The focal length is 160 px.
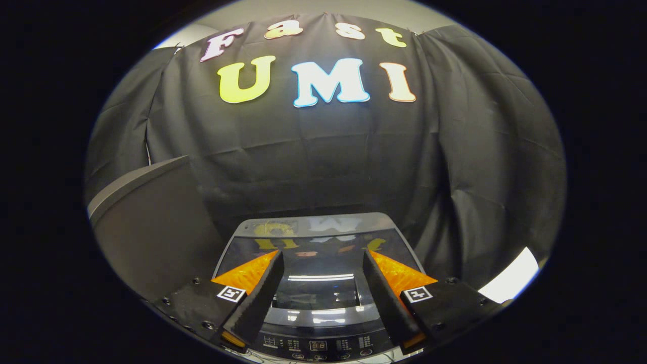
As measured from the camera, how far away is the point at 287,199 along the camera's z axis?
0.625m

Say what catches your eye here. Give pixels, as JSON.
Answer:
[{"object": "control panel", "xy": [318, 346]}, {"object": "grey flat-topped block", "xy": [152, 222]}, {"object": "top-loading washing machine", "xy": [323, 228]}]

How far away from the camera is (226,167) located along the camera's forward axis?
1.811 feet

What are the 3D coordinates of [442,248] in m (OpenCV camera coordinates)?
(0.623, 0.401, 0.657)

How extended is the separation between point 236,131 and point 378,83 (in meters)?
0.587

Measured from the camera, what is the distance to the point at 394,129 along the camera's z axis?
55.1 cm

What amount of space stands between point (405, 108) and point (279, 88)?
49.3cm

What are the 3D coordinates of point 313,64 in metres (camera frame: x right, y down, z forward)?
(-0.055, -0.526, 0.449)

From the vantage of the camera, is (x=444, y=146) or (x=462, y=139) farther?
(x=444, y=146)

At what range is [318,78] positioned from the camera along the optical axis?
0.473m

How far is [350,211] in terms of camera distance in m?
0.659

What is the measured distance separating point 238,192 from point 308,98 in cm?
49.4

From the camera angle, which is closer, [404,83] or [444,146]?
[404,83]

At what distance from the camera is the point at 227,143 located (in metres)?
0.524

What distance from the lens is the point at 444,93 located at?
0.477 metres

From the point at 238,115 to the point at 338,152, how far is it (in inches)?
16.64

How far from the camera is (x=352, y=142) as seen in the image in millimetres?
564

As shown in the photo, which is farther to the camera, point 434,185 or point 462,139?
point 434,185
